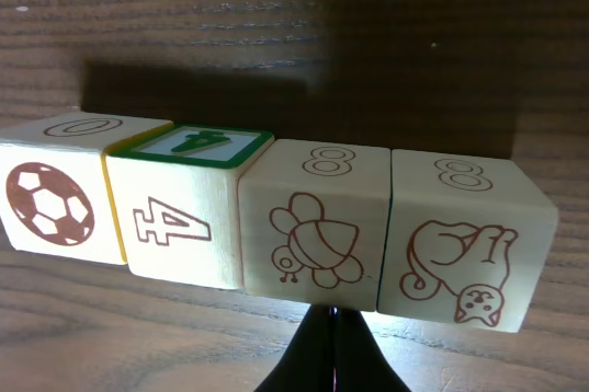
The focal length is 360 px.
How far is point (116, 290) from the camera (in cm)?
13.1
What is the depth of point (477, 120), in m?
0.087
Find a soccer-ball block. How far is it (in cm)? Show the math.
Pixel: (51, 205)
Opposite edges: (14, 168), (85, 239)
Apparent span = √((85 - 14)² + (239 - 168)²) = 100 px
Actual span ≈ 2.1 cm
Depth = focal length · actual span / apparent span = 360 · 2.1 / 100 = 7.6 cm
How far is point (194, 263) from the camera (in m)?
0.080
